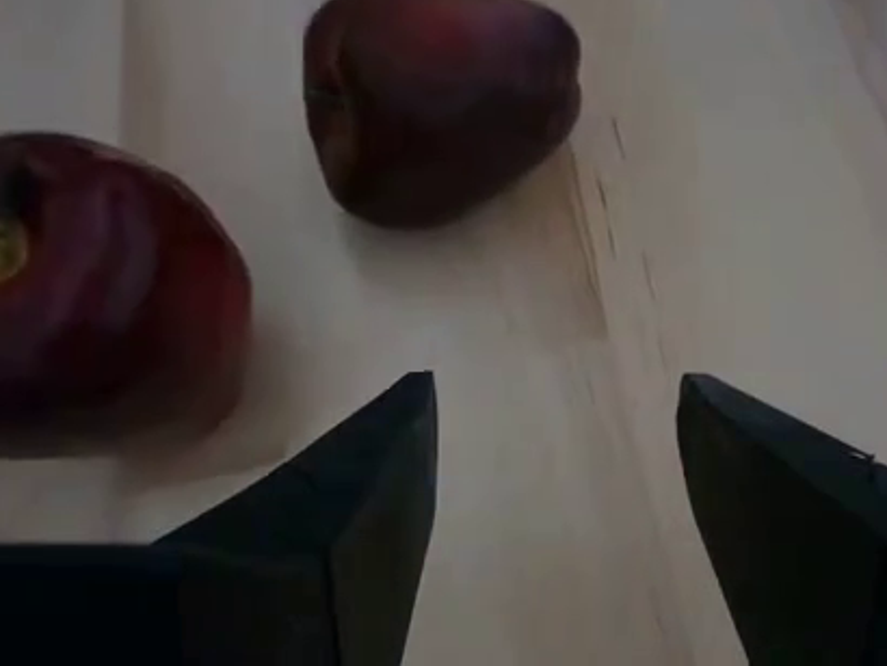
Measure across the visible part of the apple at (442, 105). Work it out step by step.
Actual size ≈ 7.5 cm
Edge pixels: (306, 105), (578, 105)
Apparent size = 578 − 306 = 272 px
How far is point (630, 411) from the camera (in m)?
0.197
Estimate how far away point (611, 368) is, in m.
0.202
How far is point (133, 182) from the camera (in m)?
0.140
